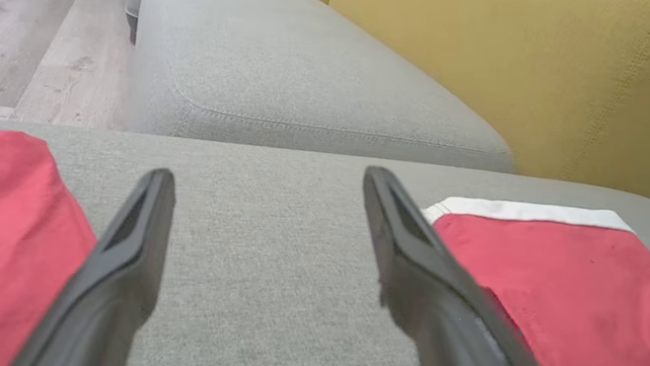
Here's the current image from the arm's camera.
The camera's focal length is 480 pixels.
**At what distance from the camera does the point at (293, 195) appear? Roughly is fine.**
35 centimetres

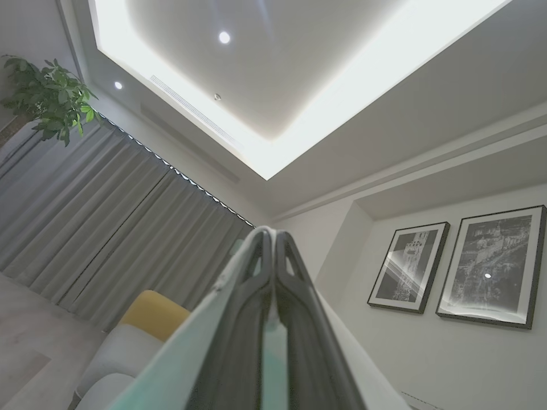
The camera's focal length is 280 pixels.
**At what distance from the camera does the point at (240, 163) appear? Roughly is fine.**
340 centimetres

